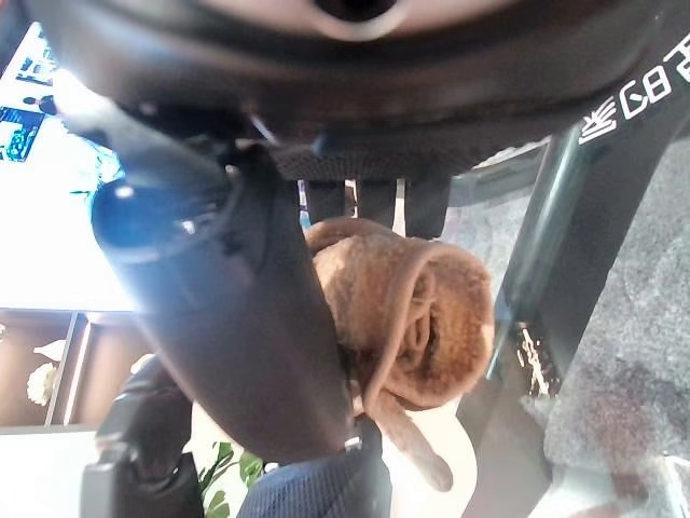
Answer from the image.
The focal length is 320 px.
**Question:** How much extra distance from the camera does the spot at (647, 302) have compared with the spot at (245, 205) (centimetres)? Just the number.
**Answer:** 41.5

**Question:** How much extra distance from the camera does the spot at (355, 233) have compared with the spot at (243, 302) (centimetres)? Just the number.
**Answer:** 4.9

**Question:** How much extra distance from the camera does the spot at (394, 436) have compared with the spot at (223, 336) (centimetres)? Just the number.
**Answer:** 3.7

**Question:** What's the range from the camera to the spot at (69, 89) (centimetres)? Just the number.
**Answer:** 4.8

